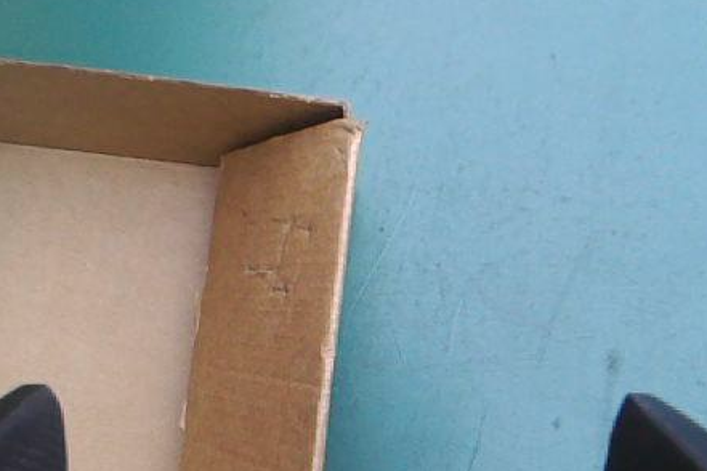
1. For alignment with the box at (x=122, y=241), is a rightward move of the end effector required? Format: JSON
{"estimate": false}
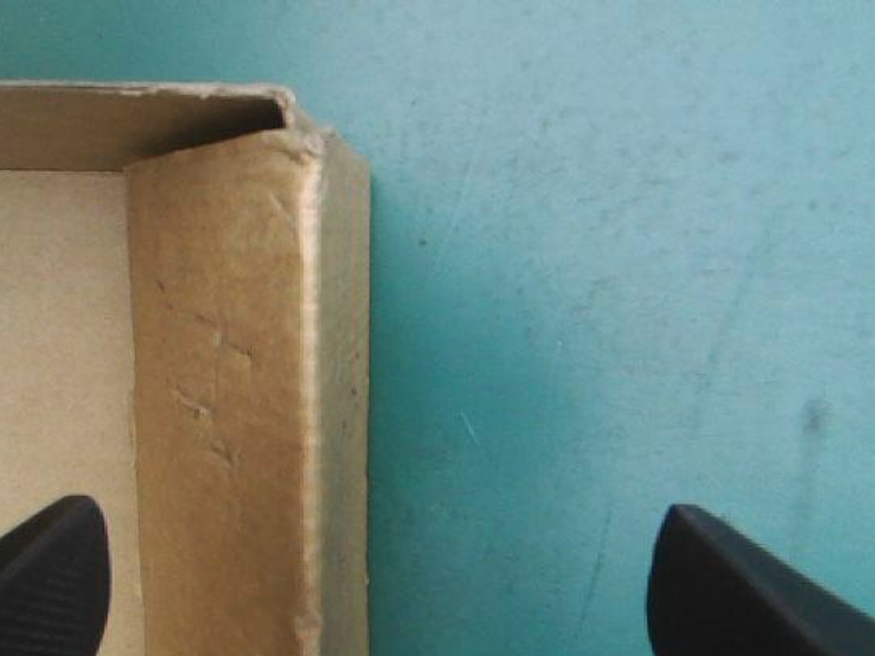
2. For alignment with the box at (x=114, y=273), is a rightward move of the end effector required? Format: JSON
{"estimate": false}
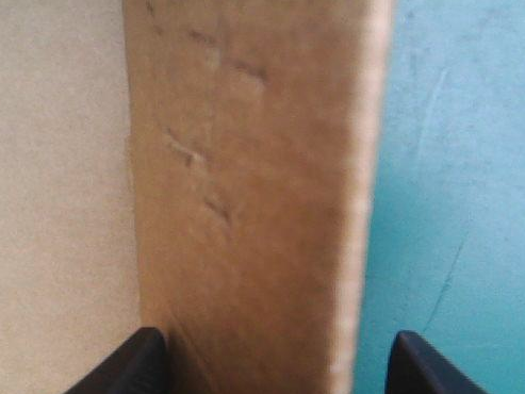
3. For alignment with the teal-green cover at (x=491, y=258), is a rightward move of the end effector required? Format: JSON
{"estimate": true}
